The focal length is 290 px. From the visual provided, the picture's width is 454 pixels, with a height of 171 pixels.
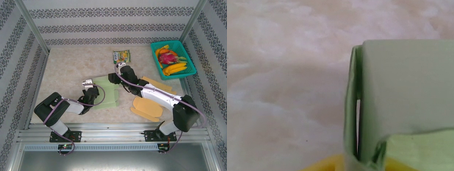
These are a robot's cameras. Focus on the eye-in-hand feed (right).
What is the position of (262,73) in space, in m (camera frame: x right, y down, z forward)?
(-0.057, -0.009, 0.215)

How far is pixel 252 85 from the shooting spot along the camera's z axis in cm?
20.7

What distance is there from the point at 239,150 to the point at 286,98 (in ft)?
0.150

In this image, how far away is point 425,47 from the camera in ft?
0.226

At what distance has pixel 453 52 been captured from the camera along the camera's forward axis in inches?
2.64

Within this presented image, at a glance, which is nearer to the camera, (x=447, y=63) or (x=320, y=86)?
(x=447, y=63)

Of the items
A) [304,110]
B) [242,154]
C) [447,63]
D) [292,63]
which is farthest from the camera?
[292,63]

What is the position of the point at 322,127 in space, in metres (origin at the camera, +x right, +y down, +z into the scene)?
(-0.011, 0.027, 0.192)

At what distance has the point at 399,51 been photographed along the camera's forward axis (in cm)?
6.9

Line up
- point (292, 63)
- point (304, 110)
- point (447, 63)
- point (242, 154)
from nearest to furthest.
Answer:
point (447, 63)
point (242, 154)
point (304, 110)
point (292, 63)

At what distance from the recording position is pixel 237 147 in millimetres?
177

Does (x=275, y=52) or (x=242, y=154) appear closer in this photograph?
(x=242, y=154)

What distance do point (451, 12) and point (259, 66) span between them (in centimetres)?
21.0

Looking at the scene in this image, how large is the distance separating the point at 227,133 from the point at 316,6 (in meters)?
0.149

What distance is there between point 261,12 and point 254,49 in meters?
0.048

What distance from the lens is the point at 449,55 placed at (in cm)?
6.6

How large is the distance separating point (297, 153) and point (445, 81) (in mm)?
134

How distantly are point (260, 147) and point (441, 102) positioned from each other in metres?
0.144

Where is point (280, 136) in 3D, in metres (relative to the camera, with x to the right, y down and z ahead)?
(-0.037, 0.031, 0.185)

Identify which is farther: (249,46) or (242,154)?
(249,46)

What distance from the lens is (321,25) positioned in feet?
0.852

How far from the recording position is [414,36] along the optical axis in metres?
0.266

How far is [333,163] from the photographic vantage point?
0.282 feet
